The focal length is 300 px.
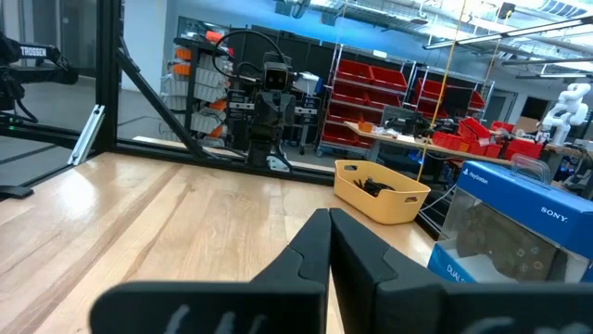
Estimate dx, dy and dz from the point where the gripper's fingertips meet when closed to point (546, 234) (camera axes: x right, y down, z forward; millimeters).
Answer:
(242, 49, 191)

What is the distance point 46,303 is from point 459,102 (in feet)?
14.342

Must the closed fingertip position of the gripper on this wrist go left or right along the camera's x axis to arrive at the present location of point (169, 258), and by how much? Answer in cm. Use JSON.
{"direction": "left", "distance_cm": 17.1}

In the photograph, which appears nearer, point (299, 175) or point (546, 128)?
point (299, 175)

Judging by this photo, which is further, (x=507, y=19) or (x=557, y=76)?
(x=557, y=76)

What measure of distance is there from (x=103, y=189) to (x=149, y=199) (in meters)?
0.080

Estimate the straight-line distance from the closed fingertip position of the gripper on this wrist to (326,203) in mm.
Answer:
547

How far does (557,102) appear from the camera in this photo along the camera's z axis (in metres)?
2.688

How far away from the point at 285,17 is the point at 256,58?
1.666 meters

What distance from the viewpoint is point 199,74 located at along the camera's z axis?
2535 millimetres

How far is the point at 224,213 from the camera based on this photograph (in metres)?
0.510

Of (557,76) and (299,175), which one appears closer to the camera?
(299,175)

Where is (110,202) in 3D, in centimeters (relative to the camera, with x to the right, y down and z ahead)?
(-29.7, 5.5, 46.8)

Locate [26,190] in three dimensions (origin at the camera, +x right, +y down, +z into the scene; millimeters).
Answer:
(-409, 35, 443)

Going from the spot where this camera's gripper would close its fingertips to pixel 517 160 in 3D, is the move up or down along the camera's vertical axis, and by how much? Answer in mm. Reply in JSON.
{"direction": "up", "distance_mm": 28}

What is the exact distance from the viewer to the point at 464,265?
1.325 ft

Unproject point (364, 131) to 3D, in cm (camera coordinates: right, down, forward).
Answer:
(57.5, -31.4, 258.4)

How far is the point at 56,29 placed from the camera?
4.223 meters

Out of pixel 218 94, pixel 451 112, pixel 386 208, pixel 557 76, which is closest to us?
pixel 386 208

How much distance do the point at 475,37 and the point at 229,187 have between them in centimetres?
542.1

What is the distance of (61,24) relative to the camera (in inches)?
165.71

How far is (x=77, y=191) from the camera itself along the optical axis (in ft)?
1.583

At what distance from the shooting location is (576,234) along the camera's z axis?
277mm

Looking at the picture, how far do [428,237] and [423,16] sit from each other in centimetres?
510.3

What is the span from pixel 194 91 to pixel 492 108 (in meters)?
4.940

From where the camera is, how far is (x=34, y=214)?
15.72 inches

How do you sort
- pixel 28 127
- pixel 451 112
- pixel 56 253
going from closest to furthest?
1. pixel 56 253
2. pixel 28 127
3. pixel 451 112
